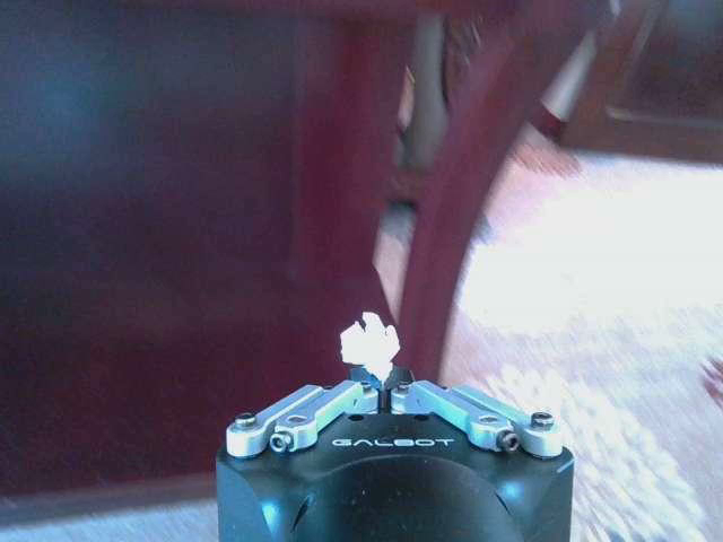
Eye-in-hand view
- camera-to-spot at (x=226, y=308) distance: 0.729 metres
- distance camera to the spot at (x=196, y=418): 0.638 metres
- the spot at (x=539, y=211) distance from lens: 1.347 metres
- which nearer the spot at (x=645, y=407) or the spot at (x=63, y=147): the spot at (x=63, y=147)
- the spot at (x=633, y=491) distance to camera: 0.713 metres
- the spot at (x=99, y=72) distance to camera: 0.530 metres
